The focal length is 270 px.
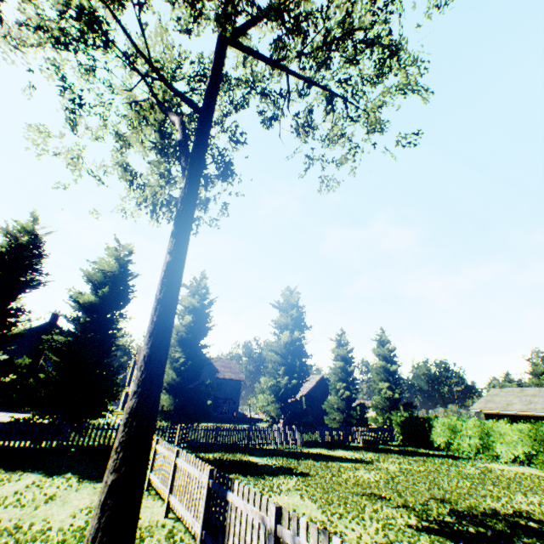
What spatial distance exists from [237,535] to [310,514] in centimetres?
462

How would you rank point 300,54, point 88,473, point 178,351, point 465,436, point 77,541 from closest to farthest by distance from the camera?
point 77,541, point 300,54, point 88,473, point 178,351, point 465,436

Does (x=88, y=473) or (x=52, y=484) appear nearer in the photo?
(x=52, y=484)

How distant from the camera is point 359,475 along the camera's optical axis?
1285 centimetres

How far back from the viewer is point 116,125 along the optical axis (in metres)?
13.1

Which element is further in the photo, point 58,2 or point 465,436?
point 465,436

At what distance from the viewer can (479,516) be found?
8242mm

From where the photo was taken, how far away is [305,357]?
84.4ft

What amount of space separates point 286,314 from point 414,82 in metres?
19.3

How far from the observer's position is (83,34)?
11703 millimetres

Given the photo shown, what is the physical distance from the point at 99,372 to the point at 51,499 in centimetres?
776

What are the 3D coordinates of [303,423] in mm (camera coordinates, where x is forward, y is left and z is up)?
(22516, -2568, -12559)

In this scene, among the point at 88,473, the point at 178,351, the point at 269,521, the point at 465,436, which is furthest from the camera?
the point at 465,436

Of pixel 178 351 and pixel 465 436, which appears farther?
pixel 465 436

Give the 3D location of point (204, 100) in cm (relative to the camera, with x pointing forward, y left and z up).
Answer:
(843, 209, 531)

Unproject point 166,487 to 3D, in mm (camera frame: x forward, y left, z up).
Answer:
(7625, 2967, -6040)

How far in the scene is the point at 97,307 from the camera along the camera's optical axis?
16.3m

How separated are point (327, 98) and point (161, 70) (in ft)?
22.2

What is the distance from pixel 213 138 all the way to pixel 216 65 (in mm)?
6423

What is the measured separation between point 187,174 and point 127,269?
12.4 metres

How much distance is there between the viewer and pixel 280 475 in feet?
39.1

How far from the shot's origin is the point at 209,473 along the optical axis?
5.65 meters

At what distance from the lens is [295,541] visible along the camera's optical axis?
11.2 ft
